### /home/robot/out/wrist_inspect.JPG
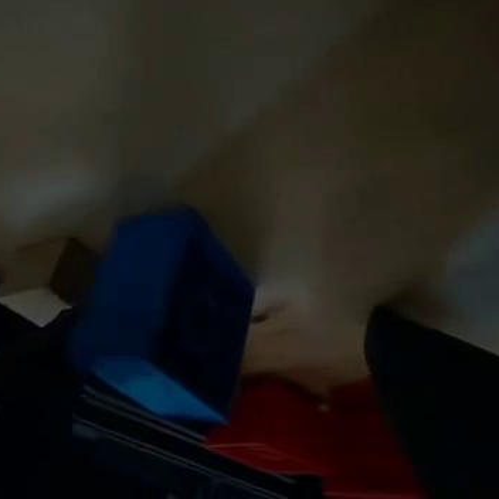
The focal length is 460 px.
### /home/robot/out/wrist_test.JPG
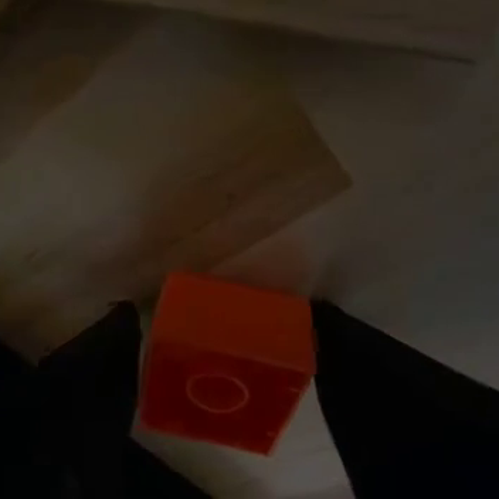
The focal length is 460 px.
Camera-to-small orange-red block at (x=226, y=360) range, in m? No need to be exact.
It's roughly 0.09 meters from the lens.
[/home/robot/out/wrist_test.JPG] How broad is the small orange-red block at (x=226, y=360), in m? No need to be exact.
Just about 0.03 meters.
